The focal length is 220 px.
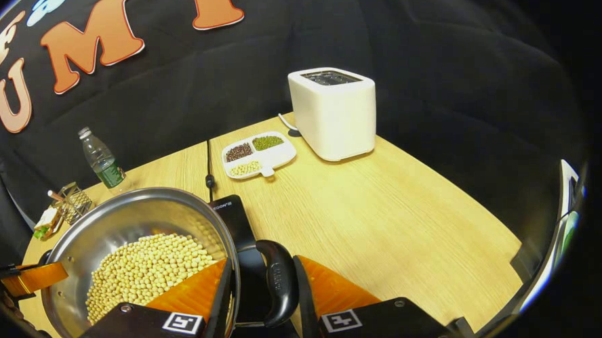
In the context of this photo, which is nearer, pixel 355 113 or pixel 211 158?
pixel 355 113

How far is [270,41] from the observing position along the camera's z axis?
0.551 m

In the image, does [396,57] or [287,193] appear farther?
[396,57]

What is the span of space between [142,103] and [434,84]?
928 mm

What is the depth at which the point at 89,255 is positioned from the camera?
0.160 meters

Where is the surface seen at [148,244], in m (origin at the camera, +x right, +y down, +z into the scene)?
(-0.183, 0.110, 0.204)

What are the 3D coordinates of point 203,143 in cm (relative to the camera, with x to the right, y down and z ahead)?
(-27.5, -8.2, 57.0)

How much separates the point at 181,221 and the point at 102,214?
0.402ft

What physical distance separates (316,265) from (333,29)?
0.772m

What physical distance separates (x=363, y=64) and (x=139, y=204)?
2.749ft

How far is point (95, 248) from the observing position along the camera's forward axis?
17.3 centimetres

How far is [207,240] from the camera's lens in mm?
198

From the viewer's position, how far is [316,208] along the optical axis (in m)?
0.313

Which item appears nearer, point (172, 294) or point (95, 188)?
point (172, 294)

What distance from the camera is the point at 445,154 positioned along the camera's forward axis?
2.158 feet

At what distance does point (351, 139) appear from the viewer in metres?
0.358

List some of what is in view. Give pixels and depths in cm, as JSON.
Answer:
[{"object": "induction cooktop", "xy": [230, 214], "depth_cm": 26.8}]

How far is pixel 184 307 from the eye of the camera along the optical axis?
71 mm
